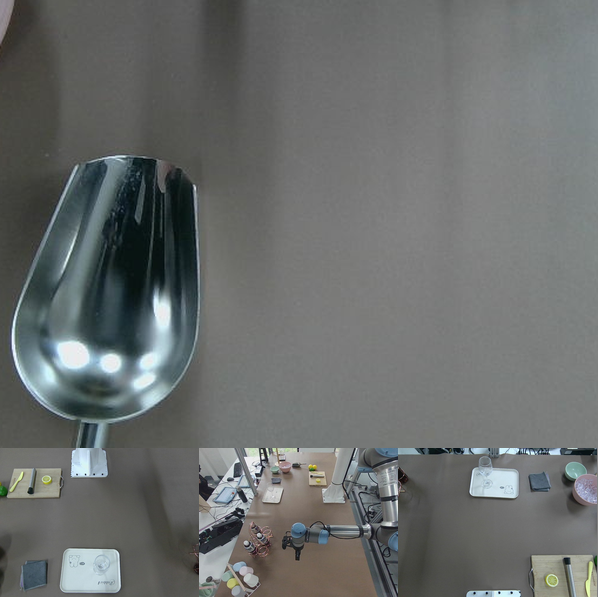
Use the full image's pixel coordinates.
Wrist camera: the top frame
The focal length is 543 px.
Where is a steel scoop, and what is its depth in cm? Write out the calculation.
Pixel: (110, 297)
Edge pixels: (22, 293), (193, 355)
Size in pixels = √((193 - 22)² + (355 - 293)²) = 182 px
Actual size ≈ 9.8 cm
Distance from the camera = focal length × actual size / size in pixels = 543 × 9.8 / 182 = 29.2 cm
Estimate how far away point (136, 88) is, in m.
0.329
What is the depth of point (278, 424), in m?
0.338
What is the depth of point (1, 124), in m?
0.325
